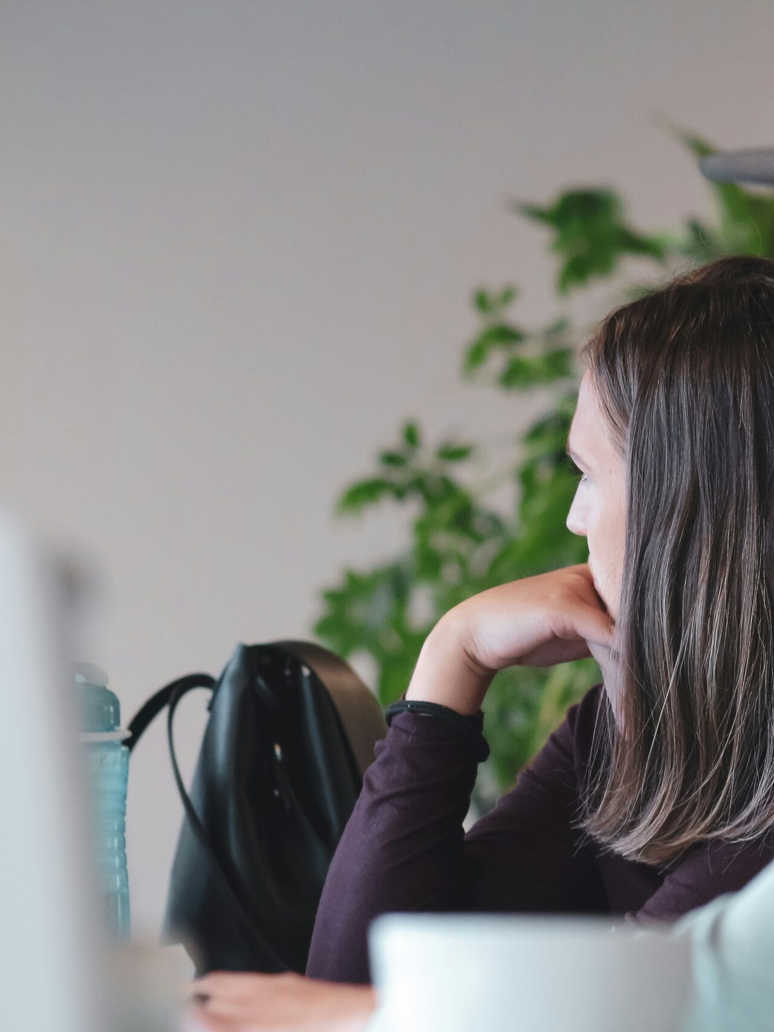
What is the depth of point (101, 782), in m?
2.369
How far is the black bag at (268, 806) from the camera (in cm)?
254.1
